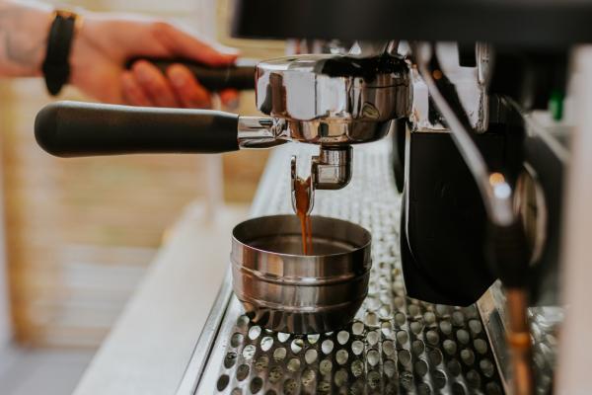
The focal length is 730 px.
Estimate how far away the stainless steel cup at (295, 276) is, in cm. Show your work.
Edge pixels: (231, 274), (370, 274)
Physical span ≈ 10.5 cm
Span in the image = 370 − 231 = 139 px
Distance from the camera = focal length × physical span / span in the image = 730 × 10.5 / 139 = 55.1 cm
